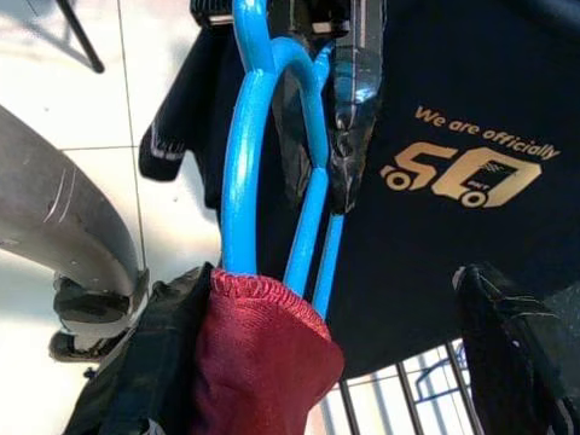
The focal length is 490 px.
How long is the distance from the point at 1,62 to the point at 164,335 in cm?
110.4

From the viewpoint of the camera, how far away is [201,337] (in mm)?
81

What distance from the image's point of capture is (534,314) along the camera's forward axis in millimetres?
80

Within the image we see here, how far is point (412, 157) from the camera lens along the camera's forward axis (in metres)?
0.377

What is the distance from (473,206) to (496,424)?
0.350 metres

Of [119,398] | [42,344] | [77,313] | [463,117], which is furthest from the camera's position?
[42,344]

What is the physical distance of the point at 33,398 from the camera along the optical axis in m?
0.764

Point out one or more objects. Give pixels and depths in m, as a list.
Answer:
- navy T-shirt [510,146]: 0.349 m

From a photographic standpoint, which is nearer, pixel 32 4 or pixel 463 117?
pixel 463 117

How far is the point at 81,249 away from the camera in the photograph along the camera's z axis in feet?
1.369

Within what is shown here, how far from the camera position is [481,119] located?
1.091 ft

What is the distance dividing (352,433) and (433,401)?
189 millimetres

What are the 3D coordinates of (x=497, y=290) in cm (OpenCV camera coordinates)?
(3.8, 1.3, 8.8)

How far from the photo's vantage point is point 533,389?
0.228 ft

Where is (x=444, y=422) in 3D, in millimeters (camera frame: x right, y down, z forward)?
(285, 378, 884)

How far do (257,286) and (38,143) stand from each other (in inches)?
13.53

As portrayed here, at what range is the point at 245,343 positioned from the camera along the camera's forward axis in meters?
0.083

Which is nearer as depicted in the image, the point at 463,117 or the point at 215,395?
the point at 215,395
